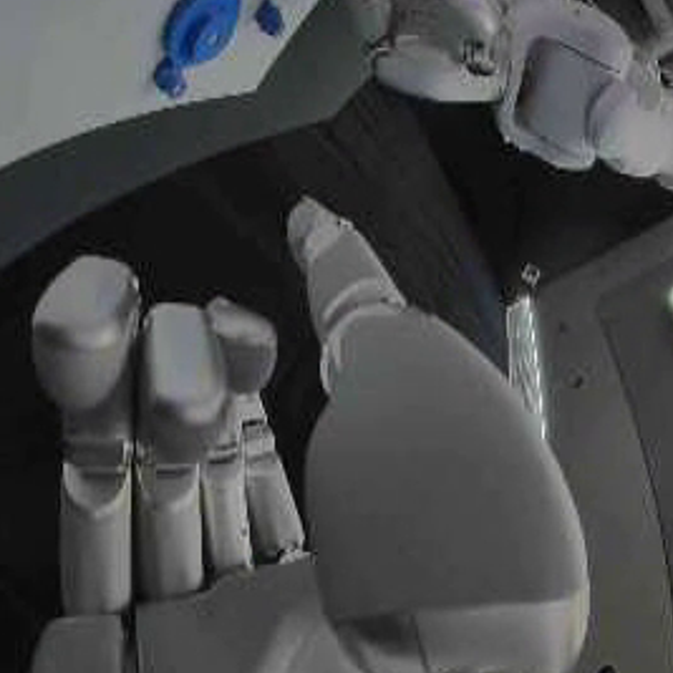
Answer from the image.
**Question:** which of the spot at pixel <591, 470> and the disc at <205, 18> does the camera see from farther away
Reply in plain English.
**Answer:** Ranking the spot at pixel <591, 470> and the disc at <205, 18> by depth, the farther comes out as the spot at pixel <591, 470>.

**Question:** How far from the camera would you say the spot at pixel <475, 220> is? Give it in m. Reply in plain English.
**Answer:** The depth at the spot at pixel <475, 220> is 2.5 m.

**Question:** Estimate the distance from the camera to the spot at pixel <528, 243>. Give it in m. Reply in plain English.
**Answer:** Seen from the camera, the spot at pixel <528, 243> lies at a depth of 2.4 m.

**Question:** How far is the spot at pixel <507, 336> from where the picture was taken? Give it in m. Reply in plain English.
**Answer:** The image puts the spot at pixel <507, 336> at a depth of 2.5 m.

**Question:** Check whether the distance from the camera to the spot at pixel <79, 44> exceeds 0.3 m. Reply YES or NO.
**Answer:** NO

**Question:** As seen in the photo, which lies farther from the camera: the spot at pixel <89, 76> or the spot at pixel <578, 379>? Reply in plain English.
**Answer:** For the spot at pixel <89, 76> versus the spot at pixel <578, 379>, the deeper object is the spot at pixel <578, 379>.

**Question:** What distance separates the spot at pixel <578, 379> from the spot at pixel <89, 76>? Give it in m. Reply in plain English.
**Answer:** The estimated distance from the spot at pixel <89, 76> to the spot at pixel <578, 379> is 2.4 m.

